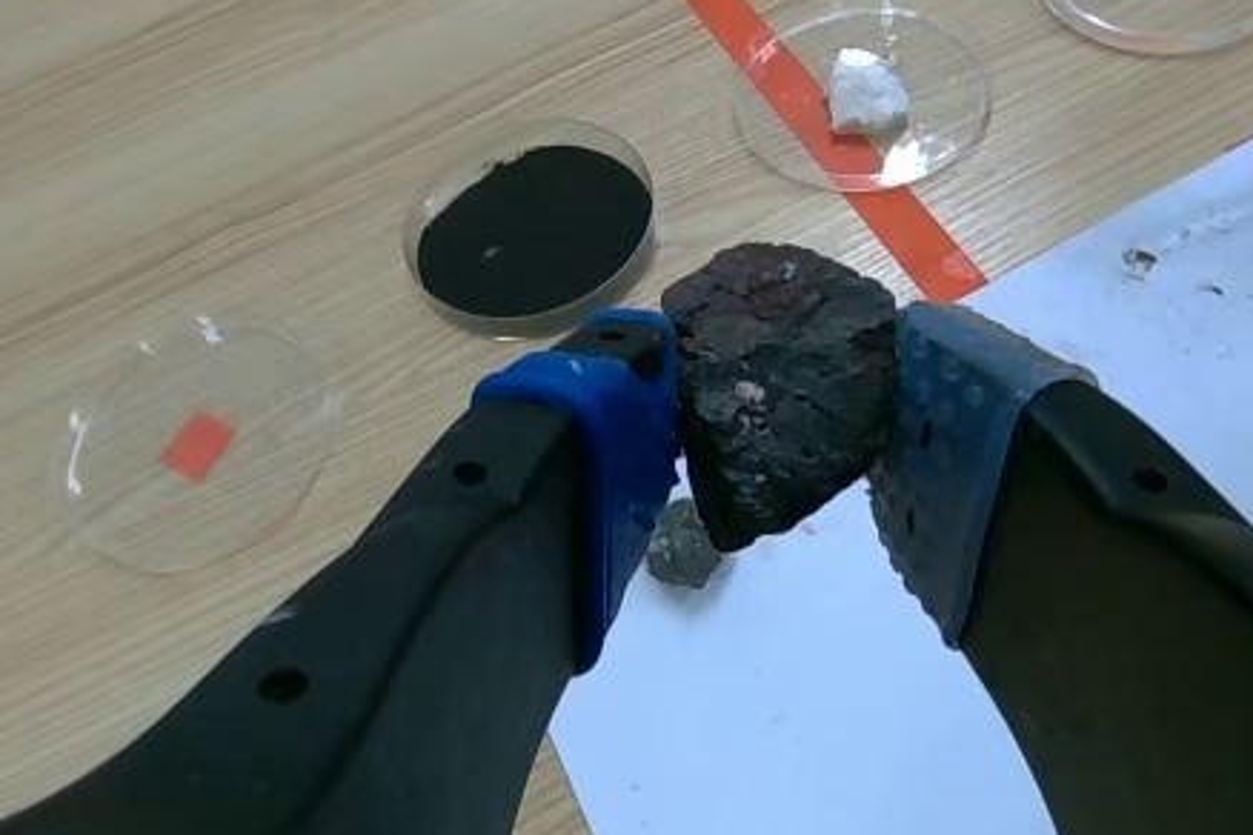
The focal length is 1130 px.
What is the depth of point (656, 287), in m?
0.37
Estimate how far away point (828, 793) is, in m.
0.28
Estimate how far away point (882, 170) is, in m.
0.38
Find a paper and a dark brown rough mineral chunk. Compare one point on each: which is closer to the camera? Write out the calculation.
Paper: pixel (808, 790), depth ≈ 27.8 cm
Dark brown rough mineral chunk: pixel (788, 381), depth ≈ 13.9 cm
Compare the depths: 13.9 < 27.8
Answer: dark brown rough mineral chunk
